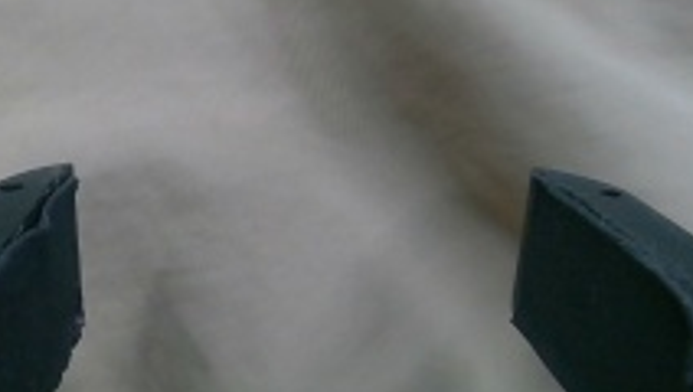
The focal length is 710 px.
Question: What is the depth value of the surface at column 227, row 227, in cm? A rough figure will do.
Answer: 12 cm from the camera.

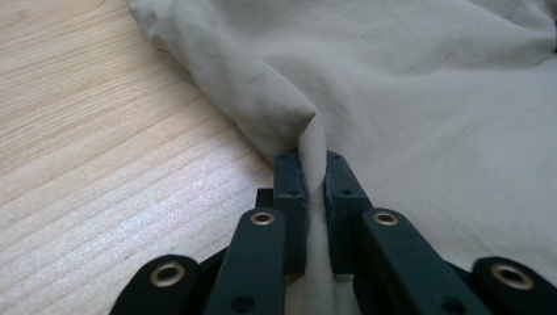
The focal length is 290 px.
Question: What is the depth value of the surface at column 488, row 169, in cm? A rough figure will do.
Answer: 11 cm from the camera.

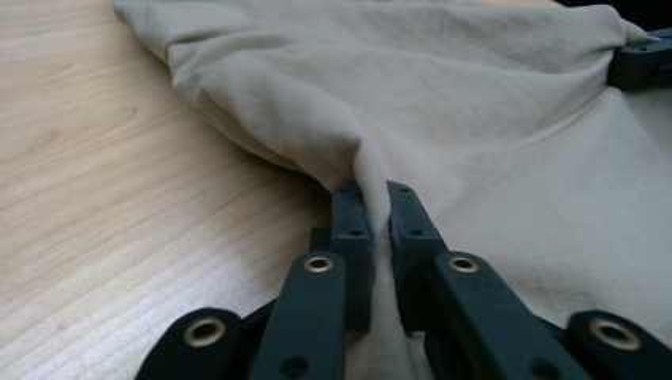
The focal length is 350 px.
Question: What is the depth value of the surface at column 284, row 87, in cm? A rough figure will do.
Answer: 12 cm from the camera.

